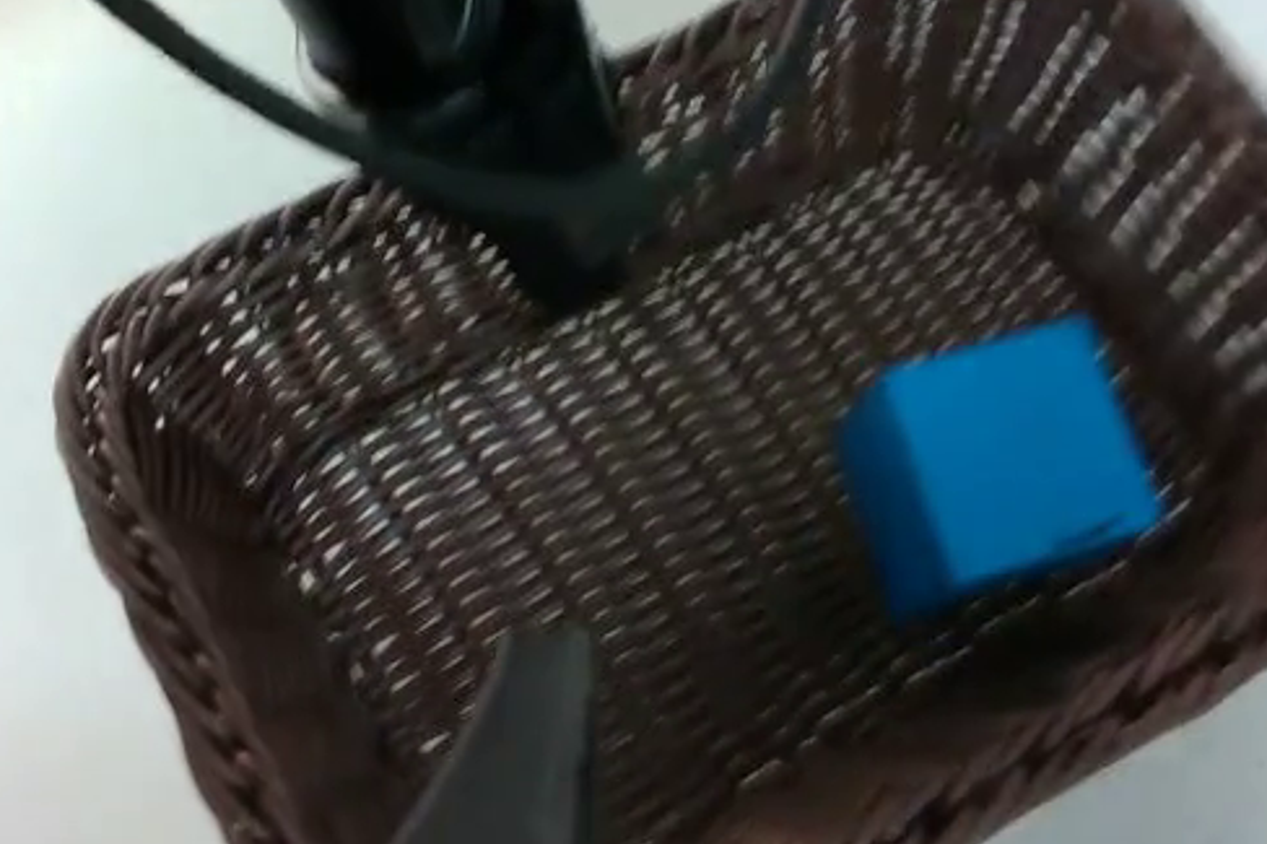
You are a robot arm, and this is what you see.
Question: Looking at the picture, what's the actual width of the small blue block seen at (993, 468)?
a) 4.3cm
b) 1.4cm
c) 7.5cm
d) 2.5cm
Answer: c

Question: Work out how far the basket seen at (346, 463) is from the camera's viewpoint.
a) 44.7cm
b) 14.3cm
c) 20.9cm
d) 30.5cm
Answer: a

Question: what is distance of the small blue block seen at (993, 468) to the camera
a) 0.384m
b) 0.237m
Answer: a

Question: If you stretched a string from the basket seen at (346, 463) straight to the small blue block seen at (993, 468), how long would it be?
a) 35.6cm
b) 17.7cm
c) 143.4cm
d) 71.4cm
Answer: b

